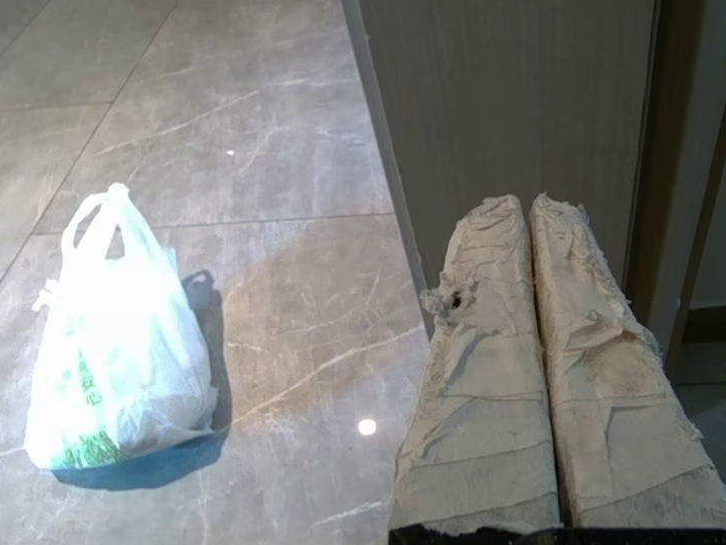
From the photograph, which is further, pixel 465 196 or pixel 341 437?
pixel 341 437

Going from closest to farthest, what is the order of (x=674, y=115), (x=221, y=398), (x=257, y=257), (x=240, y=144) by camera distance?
1. (x=674, y=115)
2. (x=221, y=398)
3. (x=257, y=257)
4. (x=240, y=144)

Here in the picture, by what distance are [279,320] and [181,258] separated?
252 mm

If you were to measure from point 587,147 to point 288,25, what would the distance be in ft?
4.420

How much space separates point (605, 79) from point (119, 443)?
2.317ft

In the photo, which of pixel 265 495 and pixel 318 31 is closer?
pixel 265 495

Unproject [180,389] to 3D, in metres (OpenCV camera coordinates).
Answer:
(-0.228, 0.148, 0.883)

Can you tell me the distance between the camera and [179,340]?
0.925 metres

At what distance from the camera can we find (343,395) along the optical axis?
94.3cm

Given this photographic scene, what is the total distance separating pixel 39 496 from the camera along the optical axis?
37.52 inches

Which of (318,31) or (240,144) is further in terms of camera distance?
(318,31)

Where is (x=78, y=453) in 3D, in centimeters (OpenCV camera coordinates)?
(-34.2, 22.0, 86.4)

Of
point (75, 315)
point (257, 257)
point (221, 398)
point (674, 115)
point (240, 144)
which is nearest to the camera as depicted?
point (674, 115)

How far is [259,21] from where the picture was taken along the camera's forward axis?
1.687 meters

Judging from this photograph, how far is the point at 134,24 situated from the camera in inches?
70.52

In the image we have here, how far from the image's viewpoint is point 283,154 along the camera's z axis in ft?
4.348

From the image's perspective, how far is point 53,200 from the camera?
136.5 centimetres

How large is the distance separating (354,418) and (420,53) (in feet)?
1.991

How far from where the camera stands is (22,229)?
1.326 meters

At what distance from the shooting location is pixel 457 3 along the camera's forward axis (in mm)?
385

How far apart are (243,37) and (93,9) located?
527 mm

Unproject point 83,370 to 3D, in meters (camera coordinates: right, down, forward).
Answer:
(-0.327, 0.115, 0.837)

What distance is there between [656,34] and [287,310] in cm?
77.5
